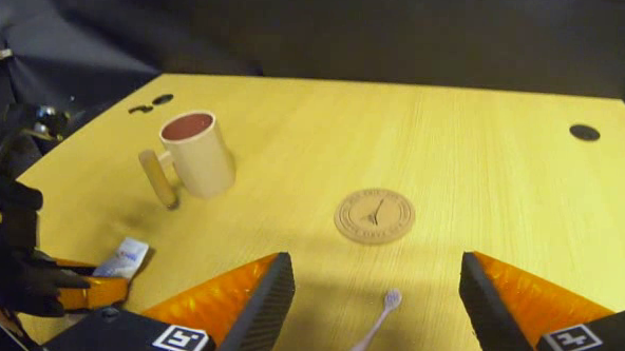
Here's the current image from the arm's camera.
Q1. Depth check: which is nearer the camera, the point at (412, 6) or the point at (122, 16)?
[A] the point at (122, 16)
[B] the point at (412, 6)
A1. B

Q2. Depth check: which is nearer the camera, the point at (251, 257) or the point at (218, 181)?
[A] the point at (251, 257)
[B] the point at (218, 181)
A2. A

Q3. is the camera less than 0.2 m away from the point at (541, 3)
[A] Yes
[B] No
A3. B

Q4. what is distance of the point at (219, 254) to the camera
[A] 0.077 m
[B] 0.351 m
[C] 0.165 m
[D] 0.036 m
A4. B

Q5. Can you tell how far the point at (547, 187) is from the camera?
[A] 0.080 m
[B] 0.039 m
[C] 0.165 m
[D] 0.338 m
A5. D

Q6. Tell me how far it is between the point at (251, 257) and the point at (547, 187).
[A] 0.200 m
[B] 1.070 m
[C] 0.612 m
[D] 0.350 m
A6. D

